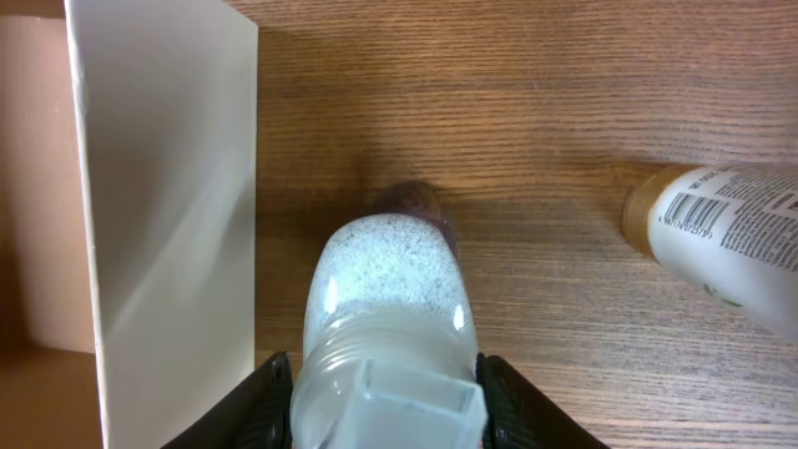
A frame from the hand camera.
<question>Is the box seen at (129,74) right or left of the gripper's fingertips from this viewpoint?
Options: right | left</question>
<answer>left</answer>
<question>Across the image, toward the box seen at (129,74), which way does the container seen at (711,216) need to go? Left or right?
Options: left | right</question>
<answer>left</answer>
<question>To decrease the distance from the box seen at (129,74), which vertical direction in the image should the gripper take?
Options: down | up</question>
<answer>up</answer>
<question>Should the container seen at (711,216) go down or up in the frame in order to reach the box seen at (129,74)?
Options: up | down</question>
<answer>up</answer>
